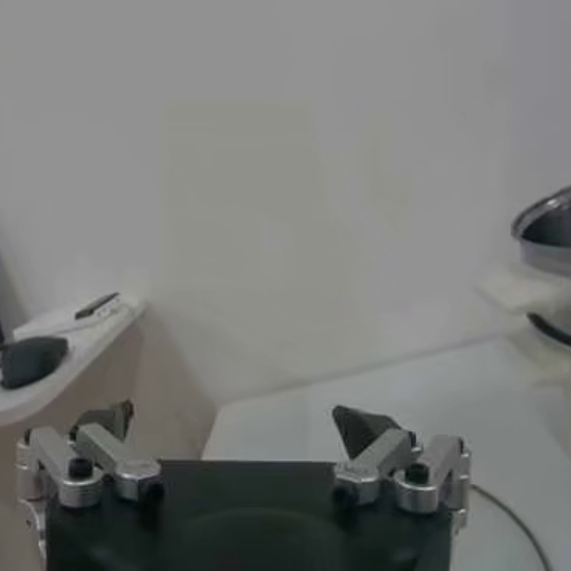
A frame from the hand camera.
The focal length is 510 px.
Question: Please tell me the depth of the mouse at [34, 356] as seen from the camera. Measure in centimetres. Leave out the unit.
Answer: 57.4

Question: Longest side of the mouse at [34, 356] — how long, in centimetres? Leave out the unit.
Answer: 7.5

